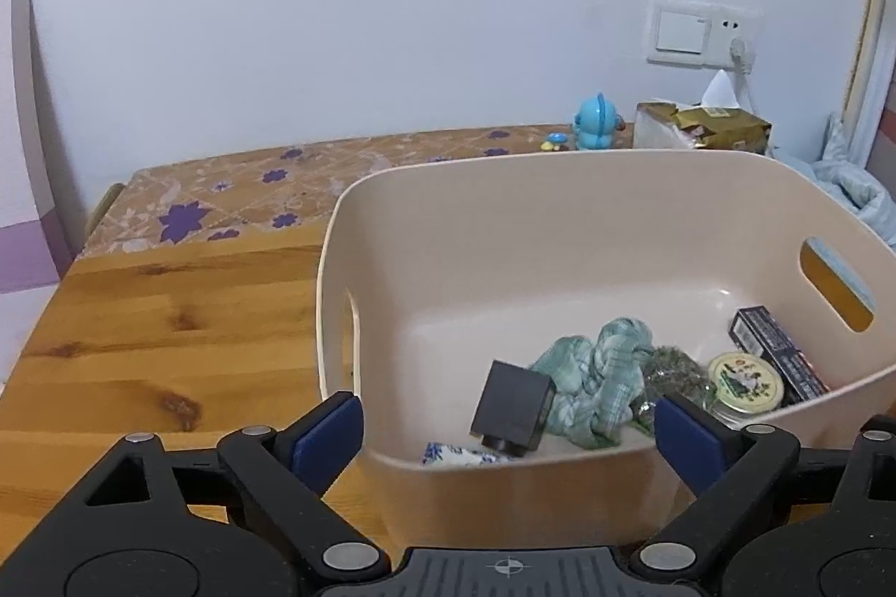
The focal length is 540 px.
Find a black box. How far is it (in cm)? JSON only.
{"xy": [512, 407], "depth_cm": 26.9}
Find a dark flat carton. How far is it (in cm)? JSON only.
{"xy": [778, 347], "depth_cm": 32.2}
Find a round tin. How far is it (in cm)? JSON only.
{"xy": [746, 379], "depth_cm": 30.4}
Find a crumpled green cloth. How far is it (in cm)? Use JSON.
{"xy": [595, 369], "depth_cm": 27.7}
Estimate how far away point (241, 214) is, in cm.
48.5
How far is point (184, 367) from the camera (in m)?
0.32
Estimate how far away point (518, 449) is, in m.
0.26
